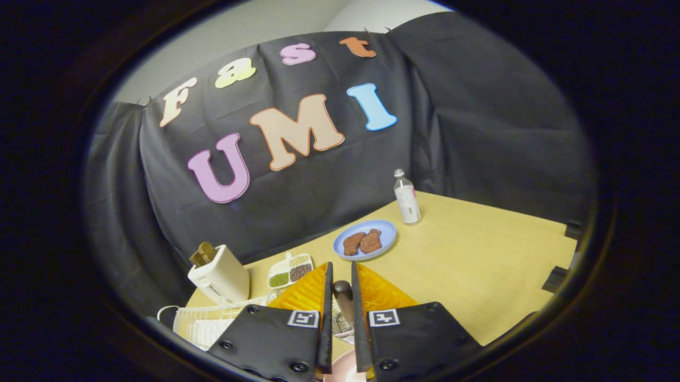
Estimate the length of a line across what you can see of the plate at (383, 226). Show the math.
Real size ≈ 20.9 cm
Opposite edges: (334, 250), (396, 231)
Apparent size = √((396 - 334)² + (250 - 231)²) = 65 px
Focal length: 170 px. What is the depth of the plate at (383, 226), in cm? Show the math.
Distance = focal length · real size / apparent size = 170 · 20.9 / 65 = 54.7 cm
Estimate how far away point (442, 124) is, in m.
0.859
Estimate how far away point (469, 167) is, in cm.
82.1
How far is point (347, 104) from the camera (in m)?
0.751
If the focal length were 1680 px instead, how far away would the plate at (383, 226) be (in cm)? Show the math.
Distance = focal length · real size / apparent size = 1680 · 20.9 / 65 = 540.2 cm
